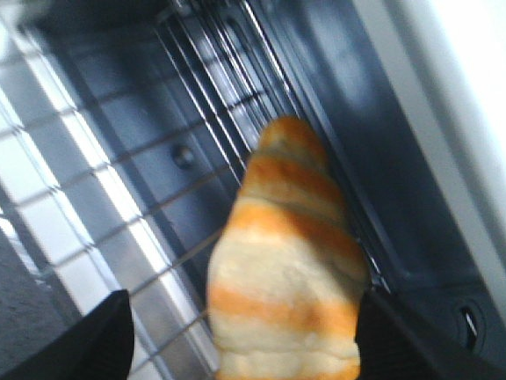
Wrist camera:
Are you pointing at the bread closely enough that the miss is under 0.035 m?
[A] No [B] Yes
B
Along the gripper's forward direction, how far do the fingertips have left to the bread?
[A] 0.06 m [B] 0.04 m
B
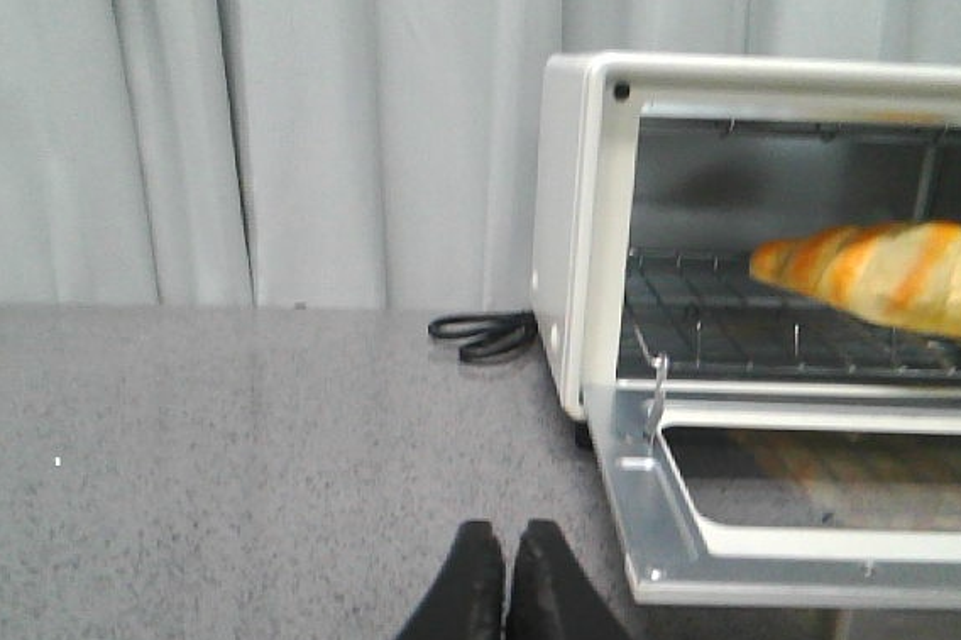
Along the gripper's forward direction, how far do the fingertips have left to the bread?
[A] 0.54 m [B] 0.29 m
B
